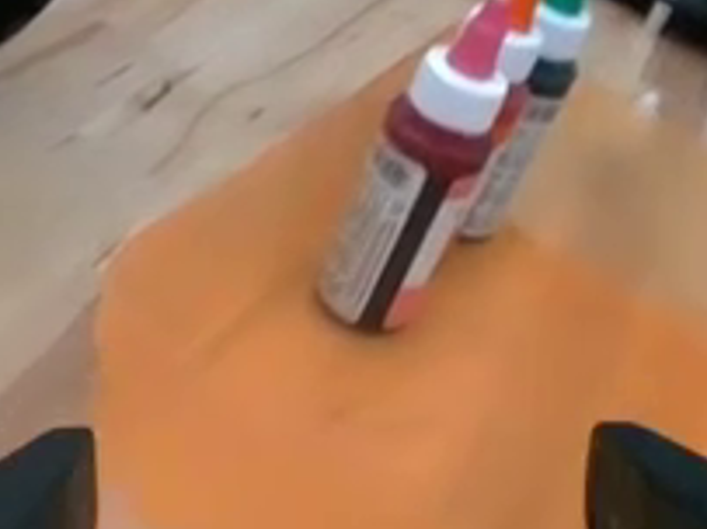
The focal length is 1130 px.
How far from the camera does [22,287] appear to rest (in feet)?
1.193

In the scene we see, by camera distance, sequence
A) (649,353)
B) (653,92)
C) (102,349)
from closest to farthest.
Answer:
(102,349), (649,353), (653,92)

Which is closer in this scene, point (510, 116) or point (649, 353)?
point (510, 116)

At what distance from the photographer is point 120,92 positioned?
18.65 inches

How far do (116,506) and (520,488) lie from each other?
135mm

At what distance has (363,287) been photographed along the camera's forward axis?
0.390m

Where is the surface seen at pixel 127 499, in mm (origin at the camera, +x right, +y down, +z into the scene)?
(-63, 65, 308)

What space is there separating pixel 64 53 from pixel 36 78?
2.7cm

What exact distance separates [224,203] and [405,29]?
0.319 m

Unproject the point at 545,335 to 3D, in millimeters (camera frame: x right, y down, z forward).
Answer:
(72, 28, 442)

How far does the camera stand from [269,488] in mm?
276

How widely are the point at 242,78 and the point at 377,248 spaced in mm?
170

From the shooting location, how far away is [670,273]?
1.585ft

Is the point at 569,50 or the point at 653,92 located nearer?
the point at 569,50

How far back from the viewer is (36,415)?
324 mm

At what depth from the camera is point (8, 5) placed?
0.381 m

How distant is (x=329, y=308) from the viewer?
16.04 inches

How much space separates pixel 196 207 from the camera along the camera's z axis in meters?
0.312

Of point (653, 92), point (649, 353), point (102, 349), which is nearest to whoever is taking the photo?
point (102, 349)

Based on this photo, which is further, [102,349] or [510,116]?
[510,116]

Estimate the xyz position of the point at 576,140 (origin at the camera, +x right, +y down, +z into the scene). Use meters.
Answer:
(0.090, -0.050, 0.473)

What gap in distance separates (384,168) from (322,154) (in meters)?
0.024

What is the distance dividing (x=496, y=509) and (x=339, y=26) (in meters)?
0.316
